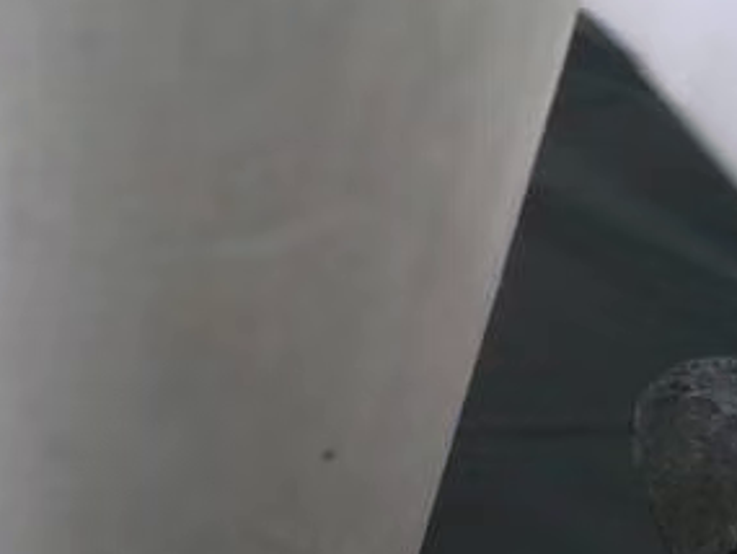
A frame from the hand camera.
<question>Give an estimate of the distance between pixel (420, 19) and pixel (288, 441). Use mm. Reply in plain English.</question>
<answer>Best guess: 24 millimeters.</answer>
<question>Quick one: depth of pixel (288, 441)? Use mm. Reply in plain English.</question>
<answer>57 millimeters from the camera.</answer>
<question>What is the distance between the camera and pixel (678, 550)? Use mm. Reply in plain English.</question>
<answer>Around 91 millimeters.</answer>
<question>Next, the distance between pixel (169, 387) and pixel (513, 40). Use mm. Reply in plain English.</question>
<answer>Best guess: 24 millimeters.</answer>
